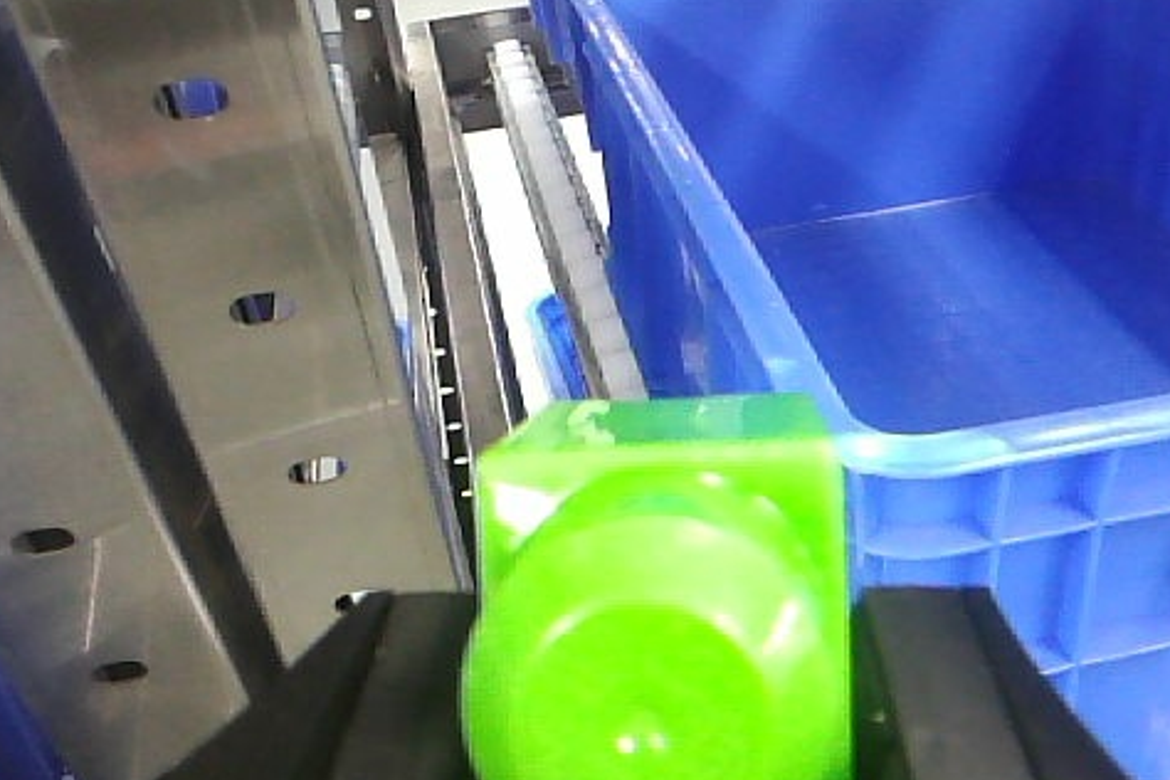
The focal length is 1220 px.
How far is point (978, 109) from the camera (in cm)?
69.1
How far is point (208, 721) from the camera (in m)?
0.34
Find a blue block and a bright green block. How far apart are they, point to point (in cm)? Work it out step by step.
Blue block: pixel (1087, 203), depth ≈ 69.9 cm
Bright green block: pixel (660, 650), depth ≈ 8.6 cm
Offset in the image plane ≈ 26.7 cm
Depth offset = 69.9 − 8.6 = 61.3 cm
Total distance = √(offset in the image plane² + depth offset²) = √(26.7² + 61.3²) = 66.9 cm
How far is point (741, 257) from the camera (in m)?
0.36
